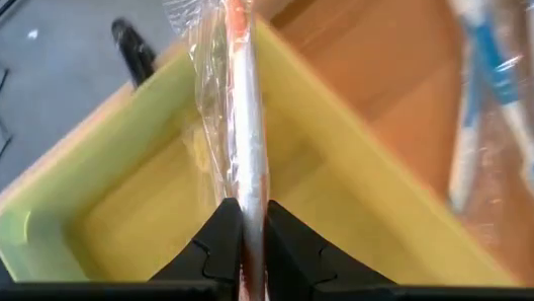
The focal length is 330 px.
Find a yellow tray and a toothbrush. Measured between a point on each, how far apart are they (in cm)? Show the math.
Yellow tray: pixel (107, 217), depth: about 22.8 cm
Toothbrush: pixel (466, 146), depth: about 19.6 cm
Offset in the image plane: about 23.2 cm
Depth offset = 22.8 - 19.6 = 3.2 cm
Total distance = sqrt(offset in the image plane^2 + depth offset^2) = sqrt(23.2^2 + 3.2^2) = 23.4 cm
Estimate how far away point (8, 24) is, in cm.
133.0
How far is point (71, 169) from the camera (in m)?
0.199
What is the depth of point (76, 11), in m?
1.274
